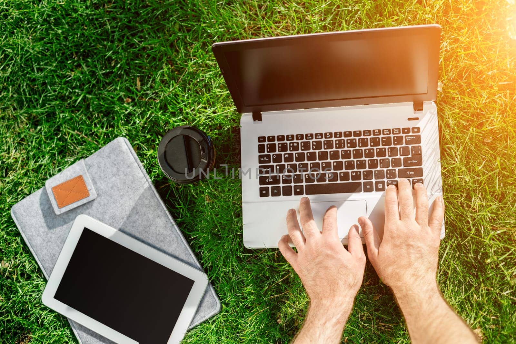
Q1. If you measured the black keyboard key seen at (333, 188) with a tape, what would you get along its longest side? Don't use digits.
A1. Nine centimetres

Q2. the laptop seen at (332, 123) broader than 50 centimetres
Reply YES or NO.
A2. NO

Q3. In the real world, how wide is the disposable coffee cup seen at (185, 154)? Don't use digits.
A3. Ten centimetres

